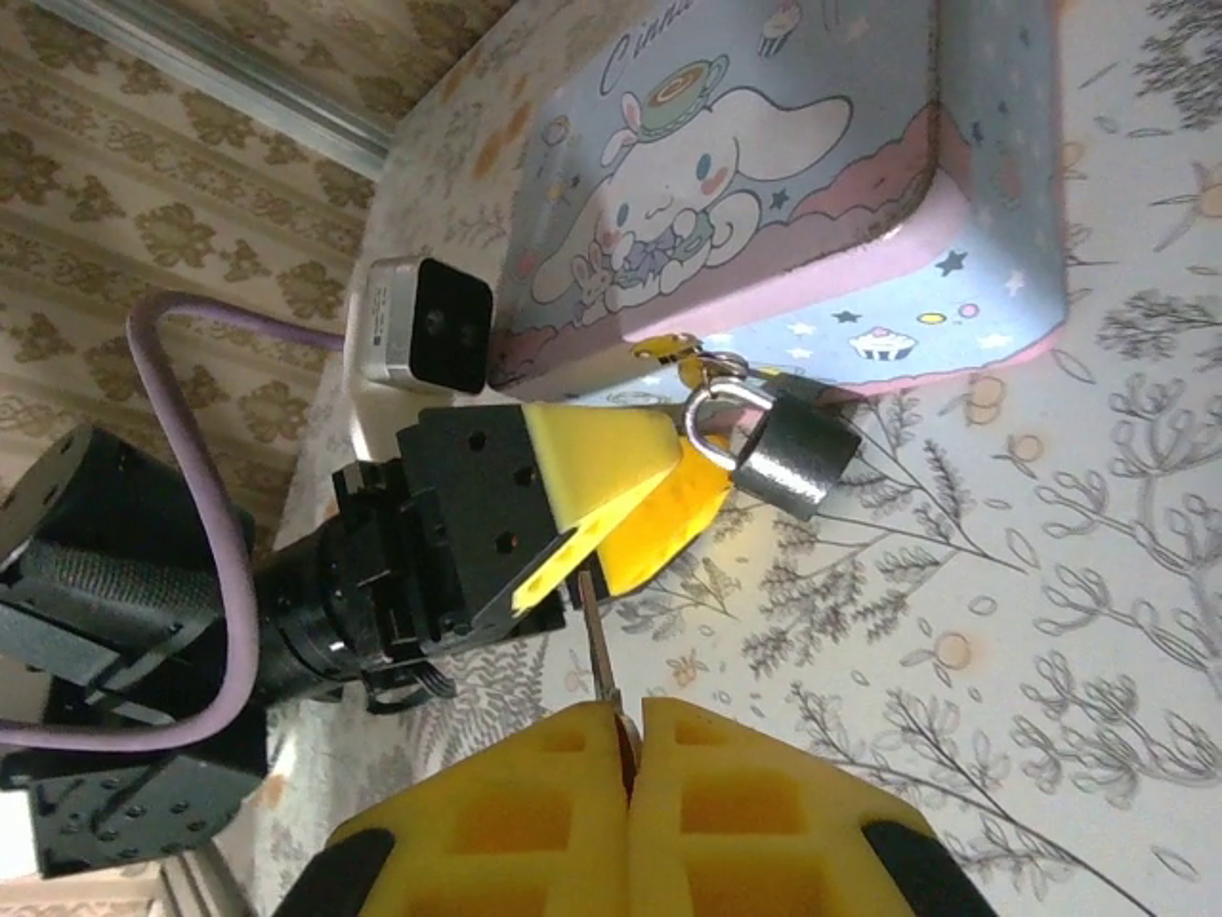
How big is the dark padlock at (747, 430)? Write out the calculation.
Actual span ≈ 4.7 cm
Endpoints: (689, 396), (836, 483)
Span in pixels = √((836 - 689)² + (483 - 396)²) = 171 px
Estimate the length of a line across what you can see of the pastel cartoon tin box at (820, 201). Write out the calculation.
Actual span ≈ 17.8 cm
Endpoints: (516, 201), (1058, 201)
Span in pixels = 1058 - 516 = 542 px
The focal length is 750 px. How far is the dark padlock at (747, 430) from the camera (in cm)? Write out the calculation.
Depth = focal length · actual span / span in pixels = 750 · 4.7 / 171 = 20.6 cm
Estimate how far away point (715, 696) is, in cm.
24.5
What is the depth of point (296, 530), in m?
0.67
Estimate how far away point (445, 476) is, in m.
0.20
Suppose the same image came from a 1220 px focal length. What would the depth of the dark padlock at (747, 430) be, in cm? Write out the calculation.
Depth = focal length · actual span / span in pixels = 1220 · 4.7 / 171 = 33.5 cm
